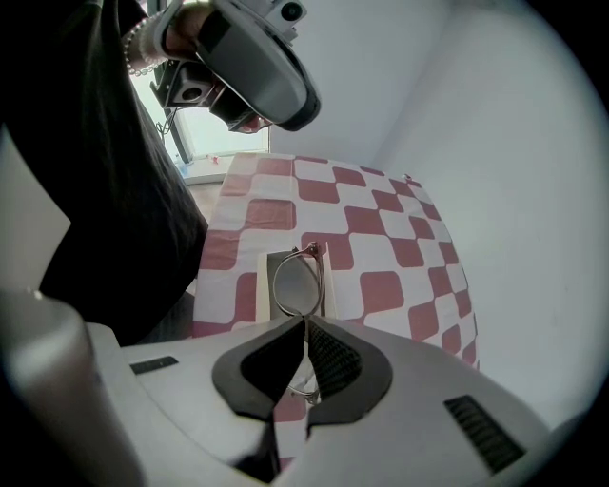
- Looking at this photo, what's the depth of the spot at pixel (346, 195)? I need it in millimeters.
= 297
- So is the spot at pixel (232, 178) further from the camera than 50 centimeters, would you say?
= nope
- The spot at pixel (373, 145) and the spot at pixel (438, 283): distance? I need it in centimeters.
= 140.3
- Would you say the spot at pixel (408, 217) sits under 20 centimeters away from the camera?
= nope
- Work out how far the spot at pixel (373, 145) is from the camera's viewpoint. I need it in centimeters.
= 113.0
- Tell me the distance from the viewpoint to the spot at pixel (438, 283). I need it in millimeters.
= 241
